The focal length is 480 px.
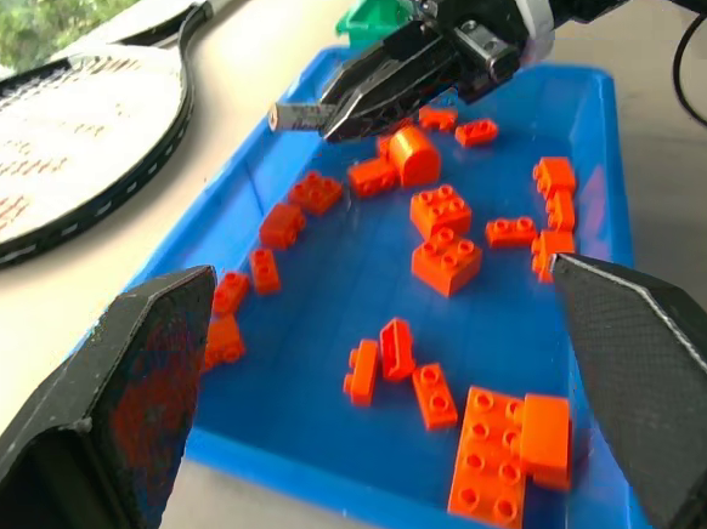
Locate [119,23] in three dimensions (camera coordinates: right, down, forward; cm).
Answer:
(-30.5, -31.5, 60.6)

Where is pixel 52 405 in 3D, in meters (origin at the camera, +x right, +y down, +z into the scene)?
(-0.036, 0.017, 0.057)

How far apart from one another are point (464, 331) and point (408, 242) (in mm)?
74

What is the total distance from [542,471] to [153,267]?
0.199 meters

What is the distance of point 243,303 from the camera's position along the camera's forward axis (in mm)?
287

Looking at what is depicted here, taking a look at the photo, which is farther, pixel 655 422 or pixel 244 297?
pixel 244 297

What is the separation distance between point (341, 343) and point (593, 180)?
0.586ft

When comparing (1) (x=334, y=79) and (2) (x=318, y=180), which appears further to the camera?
(2) (x=318, y=180)

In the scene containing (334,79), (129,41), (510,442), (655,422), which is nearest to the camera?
(655,422)

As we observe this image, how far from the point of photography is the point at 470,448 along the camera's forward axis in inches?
8.39

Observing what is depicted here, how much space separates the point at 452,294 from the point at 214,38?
1.565 feet

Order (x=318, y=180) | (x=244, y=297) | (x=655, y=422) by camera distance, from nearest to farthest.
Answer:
(x=655, y=422), (x=244, y=297), (x=318, y=180)

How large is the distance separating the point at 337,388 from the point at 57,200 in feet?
0.911

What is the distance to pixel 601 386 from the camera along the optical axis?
0.083 meters

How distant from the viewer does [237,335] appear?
0.257 meters

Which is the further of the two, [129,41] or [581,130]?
[129,41]

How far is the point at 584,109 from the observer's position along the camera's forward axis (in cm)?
34.7

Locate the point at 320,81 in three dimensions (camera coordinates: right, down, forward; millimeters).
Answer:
(-26, -145, 376)

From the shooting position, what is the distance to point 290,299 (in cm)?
28.7

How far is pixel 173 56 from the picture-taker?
0.515 m

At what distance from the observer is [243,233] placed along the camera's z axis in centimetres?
30.6

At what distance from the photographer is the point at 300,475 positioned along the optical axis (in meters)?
0.170

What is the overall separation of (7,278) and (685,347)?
1.263 ft
